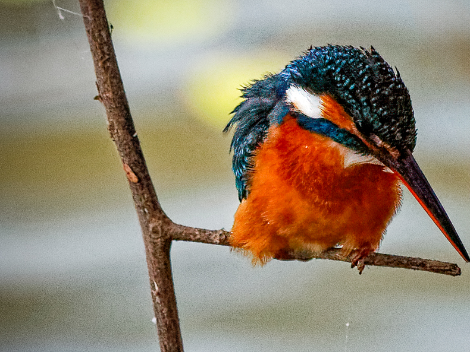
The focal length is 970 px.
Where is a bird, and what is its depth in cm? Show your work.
Location: (326, 157)
Opposite edges: (295, 257), (357, 48)
Size in pixels = √((357 - 295)² + (257 - 48)²) = 218 px
Actual size ≈ 7.0 cm
Distance = focal length × actual size / size in pixels = 970 × 7.0 / 218 = 31.1 cm
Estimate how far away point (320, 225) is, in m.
0.313
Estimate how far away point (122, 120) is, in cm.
27.7
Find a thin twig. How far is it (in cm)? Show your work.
Location: (328, 255)
Opposite edges: (170, 231), (460, 270)
Size in pixels = √((460 - 170)² + (270 - 231)²) = 293 px
Actual size ≈ 8.7 cm
Distance = focal length × actual size / size in pixels = 970 × 8.7 / 293 = 28.8 cm
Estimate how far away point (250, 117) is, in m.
0.326
